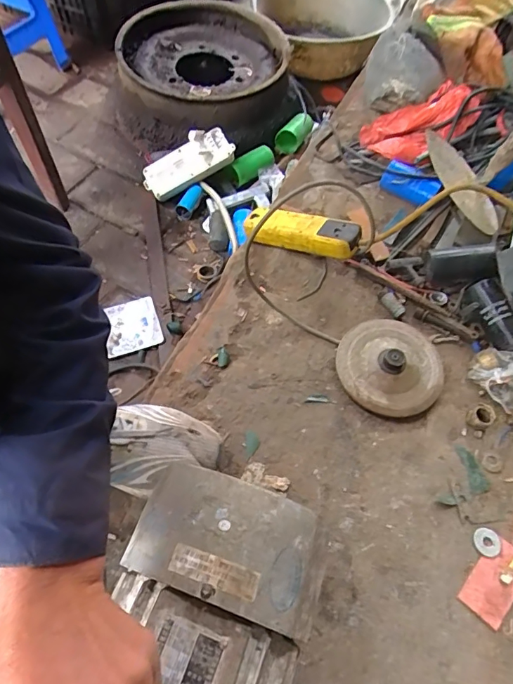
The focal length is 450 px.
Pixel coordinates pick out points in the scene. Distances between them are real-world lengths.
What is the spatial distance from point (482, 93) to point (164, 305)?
0.709m

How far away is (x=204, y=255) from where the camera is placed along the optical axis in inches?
37.68

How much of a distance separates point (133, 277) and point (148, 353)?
0.626ft

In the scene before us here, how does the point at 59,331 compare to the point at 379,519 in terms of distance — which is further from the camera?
the point at 379,519

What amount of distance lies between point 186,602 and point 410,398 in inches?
15.27

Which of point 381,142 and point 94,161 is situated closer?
point 381,142

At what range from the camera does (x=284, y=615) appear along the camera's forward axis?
0.333 meters

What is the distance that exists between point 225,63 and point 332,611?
127.7cm

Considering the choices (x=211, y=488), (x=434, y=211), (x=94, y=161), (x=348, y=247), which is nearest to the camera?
(x=211, y=488)

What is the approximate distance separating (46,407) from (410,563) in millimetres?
429

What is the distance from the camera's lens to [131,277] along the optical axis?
92.4 cm

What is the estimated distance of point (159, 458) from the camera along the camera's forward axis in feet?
1.632

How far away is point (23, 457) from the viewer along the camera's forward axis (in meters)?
0.286

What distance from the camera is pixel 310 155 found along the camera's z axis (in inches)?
35.04

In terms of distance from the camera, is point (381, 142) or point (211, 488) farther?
point (381, 142)

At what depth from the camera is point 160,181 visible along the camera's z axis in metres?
1.008

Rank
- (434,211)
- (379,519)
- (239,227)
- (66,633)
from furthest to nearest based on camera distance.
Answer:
(239,227) → (434,211) → (379,519) → (66,633)

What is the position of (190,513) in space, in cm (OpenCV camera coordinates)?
(-5.3, 13.7, 36.1)

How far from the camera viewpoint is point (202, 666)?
31.3 centimetres

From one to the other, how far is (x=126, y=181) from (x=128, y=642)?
1.012 metres

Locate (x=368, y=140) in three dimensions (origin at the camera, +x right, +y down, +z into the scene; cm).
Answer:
(21.6, -38.9, 87.1)

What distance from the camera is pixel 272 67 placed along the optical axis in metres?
1.161

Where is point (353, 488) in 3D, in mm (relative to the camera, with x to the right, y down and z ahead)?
(118, 179, 552)
